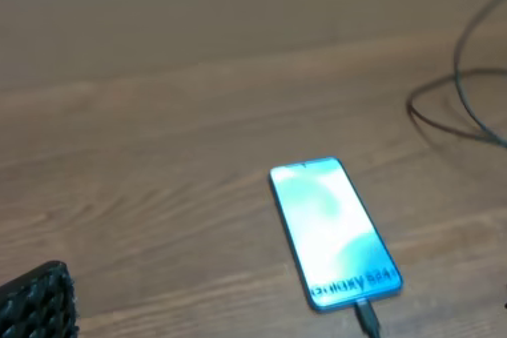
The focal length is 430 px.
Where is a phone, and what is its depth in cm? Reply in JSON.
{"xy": [346, 266], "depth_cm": 34.7}
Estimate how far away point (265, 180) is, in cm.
43.9
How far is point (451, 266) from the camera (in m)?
0.355
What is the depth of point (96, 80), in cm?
60.3
